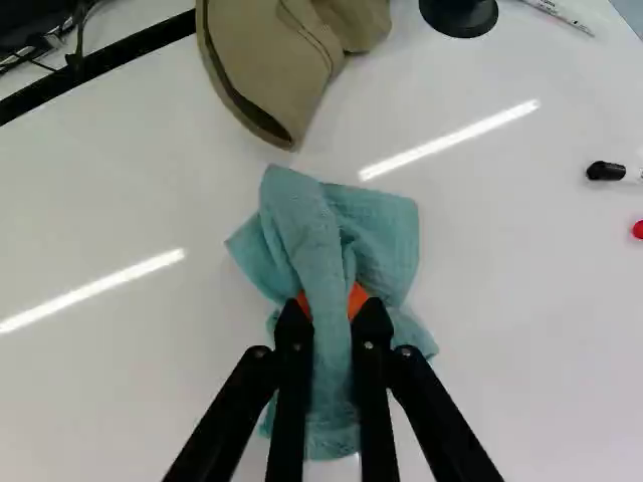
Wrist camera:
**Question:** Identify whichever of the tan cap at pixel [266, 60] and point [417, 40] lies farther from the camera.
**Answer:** point [417, 40]

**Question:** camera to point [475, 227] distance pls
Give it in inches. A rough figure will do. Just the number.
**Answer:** 9

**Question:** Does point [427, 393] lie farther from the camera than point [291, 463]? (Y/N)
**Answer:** Y

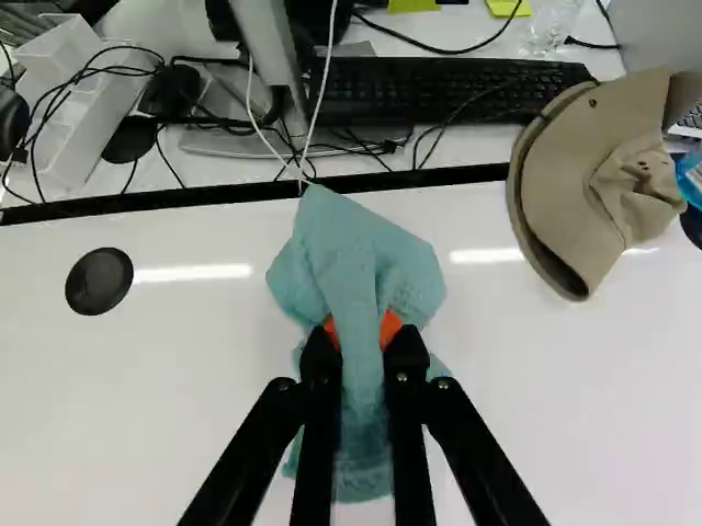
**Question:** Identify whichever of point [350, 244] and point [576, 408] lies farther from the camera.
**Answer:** point [576, 408]

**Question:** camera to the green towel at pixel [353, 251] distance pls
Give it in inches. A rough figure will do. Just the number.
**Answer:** 5

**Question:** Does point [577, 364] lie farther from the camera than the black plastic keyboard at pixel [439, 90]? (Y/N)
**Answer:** N

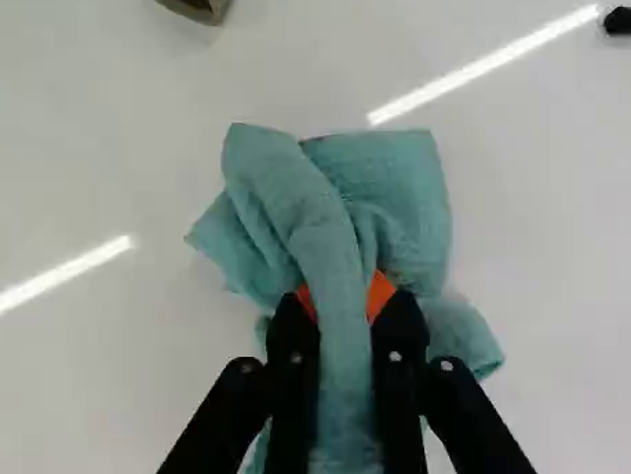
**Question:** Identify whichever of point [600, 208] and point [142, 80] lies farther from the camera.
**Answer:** point [142, 80]

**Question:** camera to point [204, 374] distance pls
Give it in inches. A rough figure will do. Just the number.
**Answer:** 8

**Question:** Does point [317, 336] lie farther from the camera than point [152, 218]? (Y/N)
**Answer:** N

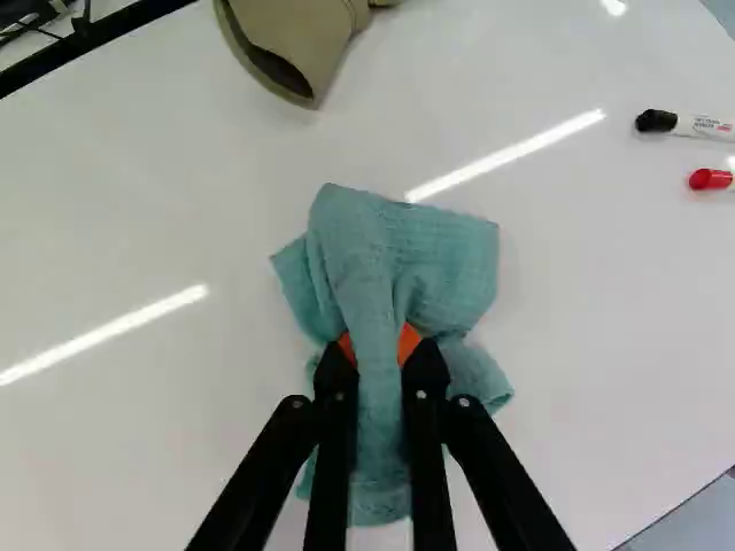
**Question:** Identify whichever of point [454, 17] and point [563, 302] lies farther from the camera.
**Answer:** point [454, 17]

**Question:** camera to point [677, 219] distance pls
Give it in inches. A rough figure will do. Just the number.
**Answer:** 9

